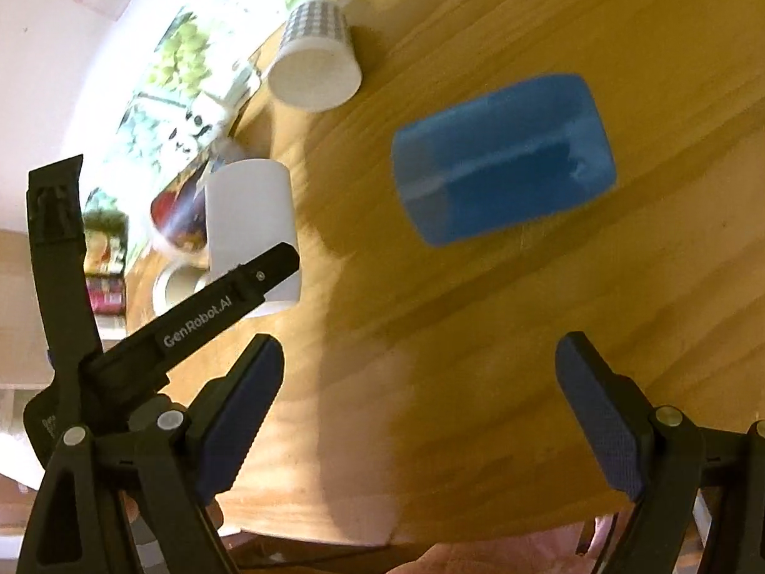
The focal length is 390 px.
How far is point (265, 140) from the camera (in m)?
0.350
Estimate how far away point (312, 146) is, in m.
0.312
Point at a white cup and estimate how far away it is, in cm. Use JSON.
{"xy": [312, 74], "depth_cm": 26.3}
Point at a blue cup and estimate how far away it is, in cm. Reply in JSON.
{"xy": [520, 153], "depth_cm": 16.2}
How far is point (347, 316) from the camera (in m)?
0.271
